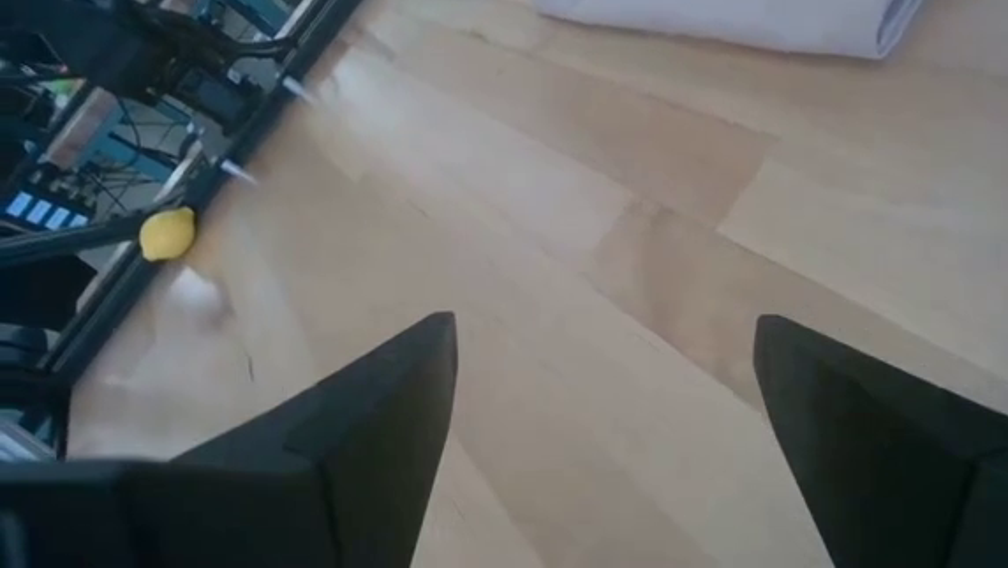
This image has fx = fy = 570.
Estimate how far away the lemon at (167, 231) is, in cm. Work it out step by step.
Physical span ≈ 5.2 cm
Opposite edges: (167, 209), (167, 260)
Apparent span = 260 − 209 = 51 px
Depth = focal length × physical span / apparent span = 570 × 5.2 / 51 = 58.1 cm
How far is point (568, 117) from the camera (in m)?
0.323
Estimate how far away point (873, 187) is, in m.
0.203
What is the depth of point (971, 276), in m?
0.173
